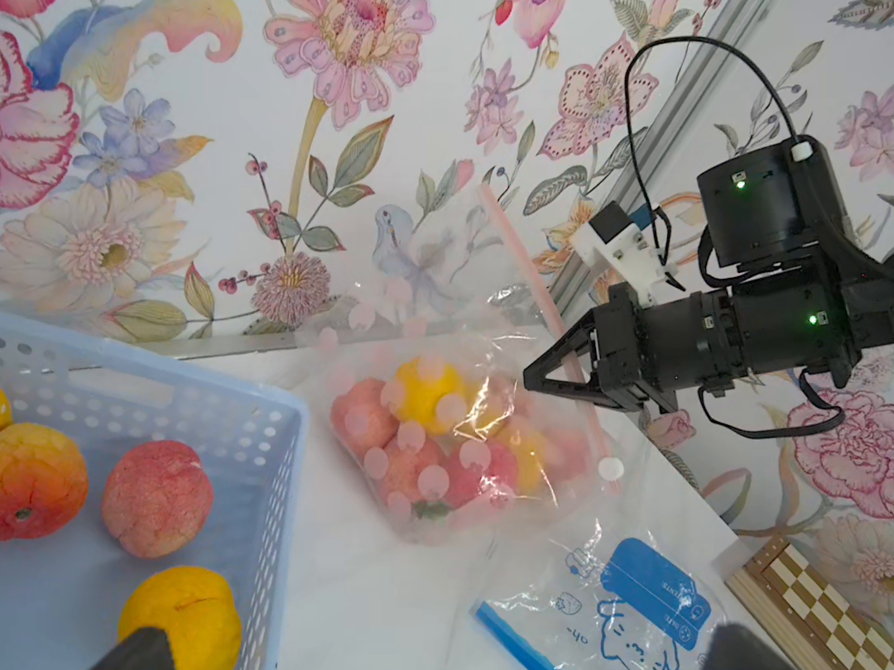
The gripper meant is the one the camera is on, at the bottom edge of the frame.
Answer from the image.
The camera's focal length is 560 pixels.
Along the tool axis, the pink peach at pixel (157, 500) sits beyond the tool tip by 20.3 cm.
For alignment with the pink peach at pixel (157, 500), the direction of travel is left.
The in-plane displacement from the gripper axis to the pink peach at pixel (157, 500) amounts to 17.4 cm to the left and 14.7 cm down.
